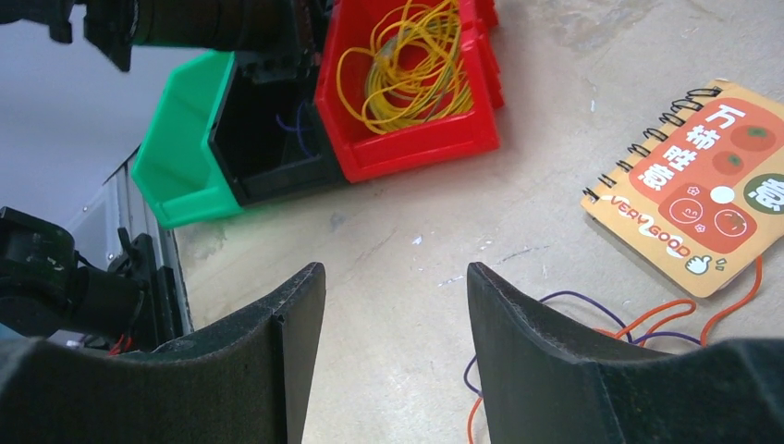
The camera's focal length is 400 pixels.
Relative to where the hand is now, is the spiral notebook seen at [687, 199] left or right?
=> right
